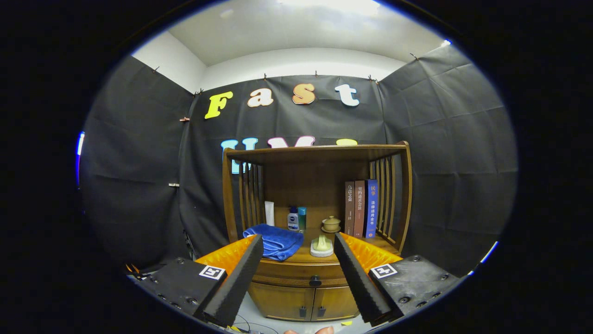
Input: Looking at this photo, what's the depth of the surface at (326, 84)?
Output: 118.0cm
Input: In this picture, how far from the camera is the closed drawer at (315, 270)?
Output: 36.7cm
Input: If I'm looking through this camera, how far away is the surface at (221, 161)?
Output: 110.0cm
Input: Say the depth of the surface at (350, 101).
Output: 113.3cm
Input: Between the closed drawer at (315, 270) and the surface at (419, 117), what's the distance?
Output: 121.5cm
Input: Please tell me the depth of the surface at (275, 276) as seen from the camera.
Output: 38.6cm
